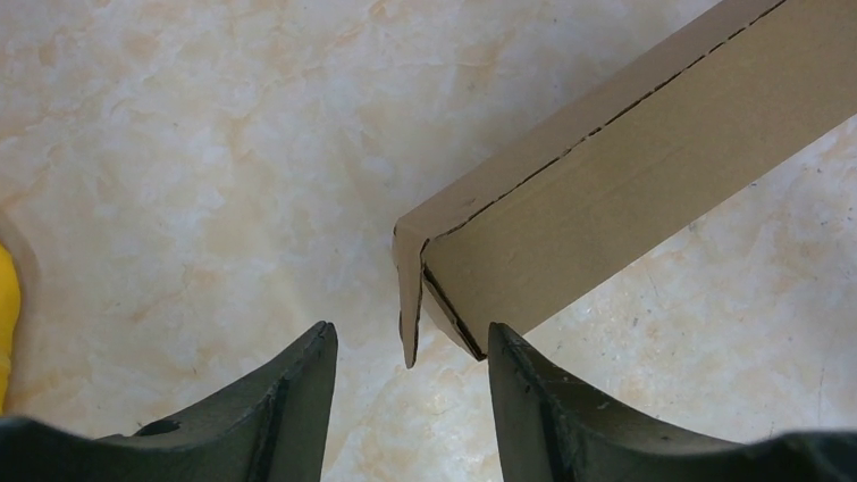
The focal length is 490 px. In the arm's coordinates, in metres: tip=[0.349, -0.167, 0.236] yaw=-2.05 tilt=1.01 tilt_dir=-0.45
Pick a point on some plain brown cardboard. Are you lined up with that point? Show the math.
Plain brown cardboard: pixel (765, 73)
Where the gripper would land if lowered vertically: (421, 339)
Error right in the picture ≈ 0.138 m
Error up in the picture ≈ 0.102 m
Picture right, in the arm's axes = (cos(yaw), sin(yaw)) = (cos(-2.05), sin(-2.05)) = (-0.461, -0.887)
Picture up, in the arm's axes = (-sin(yaw), cos(yaw)) = (0.887, -0.461)
Move = error right × picture right + error up × picture up = 0.138 × (-0.461, -0.887) + 0.102 × (0.887, -0.461) = (0.027, -0.169) m
Target = tip + move = (0.349, -0.167) + (0.027, -0.169) = (0.376, -0.336) m
Distance to move = √(0.027² + (-0.169)²) = 0.171 m
Lined up (within 0.02 m)? 0.171 ≥ 0.02, so no
